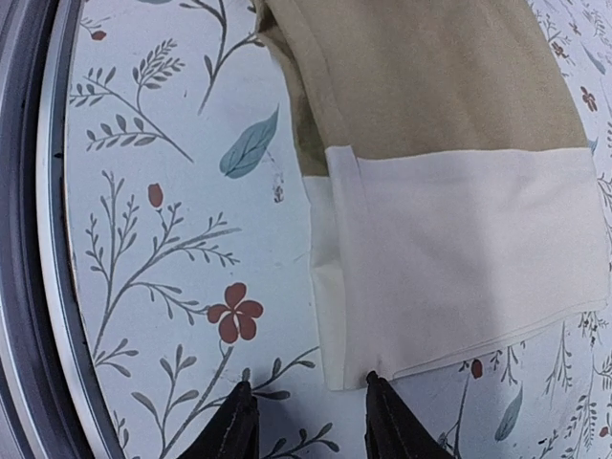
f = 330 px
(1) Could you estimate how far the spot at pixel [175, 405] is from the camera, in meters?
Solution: 0.095 m or so.
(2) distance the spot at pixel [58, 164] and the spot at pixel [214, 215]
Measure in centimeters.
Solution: Best guess: 9.7 cm.
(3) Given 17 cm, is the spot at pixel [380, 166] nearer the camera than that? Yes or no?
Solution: Yes
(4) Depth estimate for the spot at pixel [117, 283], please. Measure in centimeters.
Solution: The depth is 9.9 cm.
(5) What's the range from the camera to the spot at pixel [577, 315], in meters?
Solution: The depth is 0.117 m.
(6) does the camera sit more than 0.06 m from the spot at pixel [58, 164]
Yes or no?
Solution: Yes
